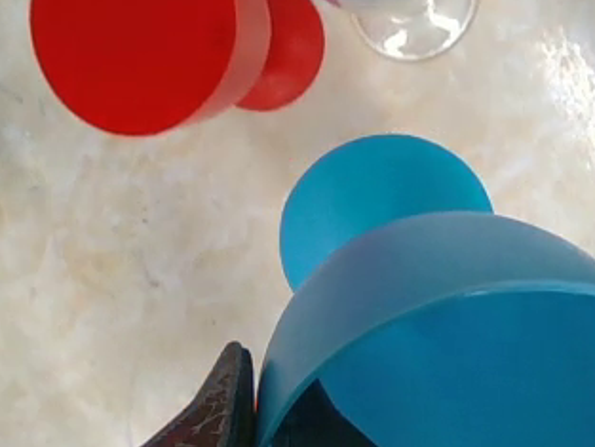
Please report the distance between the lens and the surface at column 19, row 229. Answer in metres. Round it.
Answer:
From where the picture was taken, the surface at column 19, row 229 is about 0.48 m away.
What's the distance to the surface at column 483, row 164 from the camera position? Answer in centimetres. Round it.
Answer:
From where the picture was taken, the surface at column 483, row 164 is about 42 cm away.
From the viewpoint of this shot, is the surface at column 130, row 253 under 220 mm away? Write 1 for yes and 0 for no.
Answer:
0
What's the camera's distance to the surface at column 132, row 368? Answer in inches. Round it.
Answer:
Looking through the camera, the surface at column 132, row 368 is about 19 in away.
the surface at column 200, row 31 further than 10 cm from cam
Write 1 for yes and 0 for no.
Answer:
1
